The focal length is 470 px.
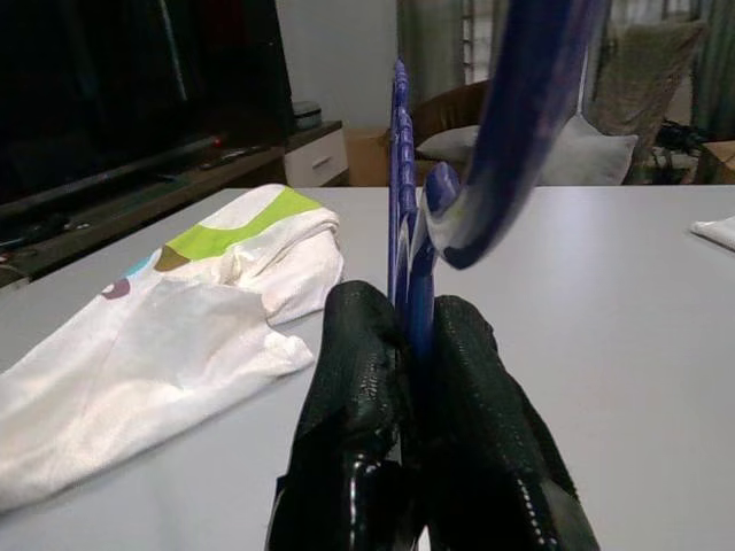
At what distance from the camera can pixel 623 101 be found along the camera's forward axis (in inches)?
46.50

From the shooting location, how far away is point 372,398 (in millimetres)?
61

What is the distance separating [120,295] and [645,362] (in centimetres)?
38.2

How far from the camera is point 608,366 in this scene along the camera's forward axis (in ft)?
0.99

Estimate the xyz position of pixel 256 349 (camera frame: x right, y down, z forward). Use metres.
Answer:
(-0.085, 0.058, 0.361)

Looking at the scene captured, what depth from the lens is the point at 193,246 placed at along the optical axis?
45.4 centimetres

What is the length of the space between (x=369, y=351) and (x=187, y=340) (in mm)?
313

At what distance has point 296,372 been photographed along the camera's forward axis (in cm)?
33.9

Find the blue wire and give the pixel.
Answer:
(404, 231)

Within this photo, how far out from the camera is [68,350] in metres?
0.32

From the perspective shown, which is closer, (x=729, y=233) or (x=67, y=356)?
(x=67, y=356)

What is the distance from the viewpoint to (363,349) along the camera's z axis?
2.71 inches

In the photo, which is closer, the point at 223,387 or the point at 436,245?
the point at 436,245

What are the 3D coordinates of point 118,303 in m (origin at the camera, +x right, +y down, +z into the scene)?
(-0.190, 0.022, 0.356)

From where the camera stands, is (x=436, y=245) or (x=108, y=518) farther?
(x=108, y=518)

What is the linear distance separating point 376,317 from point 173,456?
9.94 inches

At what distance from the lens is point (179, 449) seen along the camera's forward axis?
282 mm

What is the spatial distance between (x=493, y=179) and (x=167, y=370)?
341 mm
